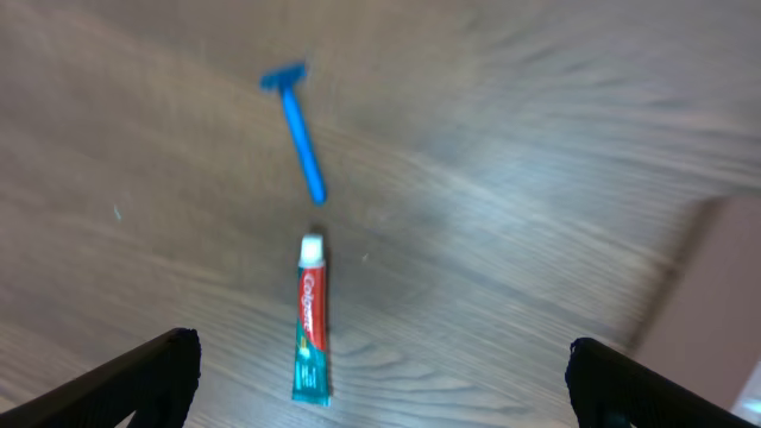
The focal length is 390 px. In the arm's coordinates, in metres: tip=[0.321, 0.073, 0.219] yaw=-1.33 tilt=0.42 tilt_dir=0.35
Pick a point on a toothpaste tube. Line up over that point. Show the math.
Toothpaste tube: at (310, 370)
Going straight down, the gripper lands at: (393, 243)
Error right in the picture: about -0.068 m
Error up in the picture: about -0.107 m
Picture right, in the arm's axes = (cos(yaw), sin(yaw)) = (cos(-1.33), sin(-1.33)) = (0.238, -0.971)
Picture up, in the arm's axes = (-sin(yaw), cos(yaw)) = (0.971, 0.238)
Move = error right * picture right + error up * picture up = -0.068 * (0.238, -0.971) + (-0.107) * (0.971, 0.238) = (-0.120, 0.041) m
Target = tip + move = (0.321, 0.073) + (-0.120, 0.041) = (0.201, 0.114) m
Distance to move = sqrt((-0.120)^2 + 0.041^2) = 0.127 m
Already lined up (within 0.02 m)? 0.127 >= 0.02, so no
